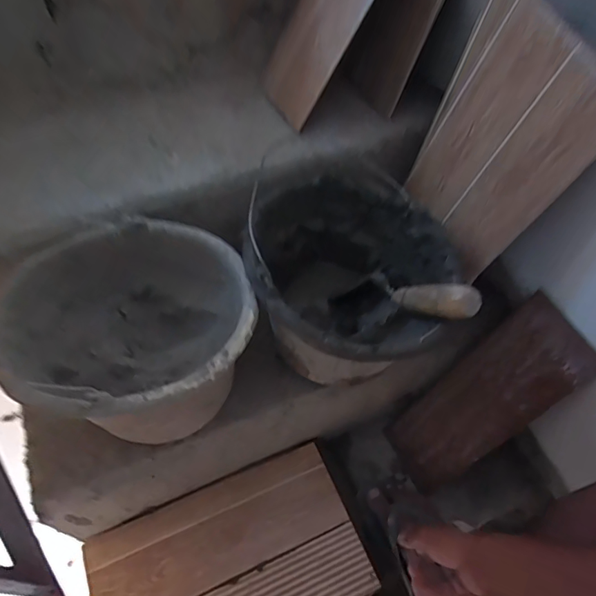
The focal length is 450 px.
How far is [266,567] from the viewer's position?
675 mm

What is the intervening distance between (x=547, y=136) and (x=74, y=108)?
26.25 inches

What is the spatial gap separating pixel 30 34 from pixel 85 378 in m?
0.474

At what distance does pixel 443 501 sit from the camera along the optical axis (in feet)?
2.642

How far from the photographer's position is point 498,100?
558 millimetres

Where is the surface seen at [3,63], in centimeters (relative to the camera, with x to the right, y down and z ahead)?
(-40.6, -32.2, 67.2)

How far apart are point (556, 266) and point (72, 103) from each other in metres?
0.737

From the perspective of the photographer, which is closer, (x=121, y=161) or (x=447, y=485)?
(x=121, y=161)

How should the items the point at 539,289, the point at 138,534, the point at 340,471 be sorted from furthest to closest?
the point at 340,471
the point at 138,534
the point at 539,289

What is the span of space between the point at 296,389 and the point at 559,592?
0.388 m

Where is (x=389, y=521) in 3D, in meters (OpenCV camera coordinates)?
(0.154, 0.374, 0.734)

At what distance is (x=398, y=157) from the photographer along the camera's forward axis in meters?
0.691

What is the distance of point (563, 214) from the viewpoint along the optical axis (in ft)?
1.762

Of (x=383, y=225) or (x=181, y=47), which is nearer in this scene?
(x=383, y=225)

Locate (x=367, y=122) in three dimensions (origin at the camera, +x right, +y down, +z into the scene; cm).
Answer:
(10.8, -26.7, 71.1)

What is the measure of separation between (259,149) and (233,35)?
0.193m

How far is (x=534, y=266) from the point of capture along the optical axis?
0.618 meters

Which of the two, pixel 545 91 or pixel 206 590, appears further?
pixel 206 590

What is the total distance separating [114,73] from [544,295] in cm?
71.1

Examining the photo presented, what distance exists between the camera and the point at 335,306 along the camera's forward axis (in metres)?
0.667

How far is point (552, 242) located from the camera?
0.571m

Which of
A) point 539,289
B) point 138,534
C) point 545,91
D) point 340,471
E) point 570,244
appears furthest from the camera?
point 340,471

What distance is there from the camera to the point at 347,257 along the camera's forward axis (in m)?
0.701
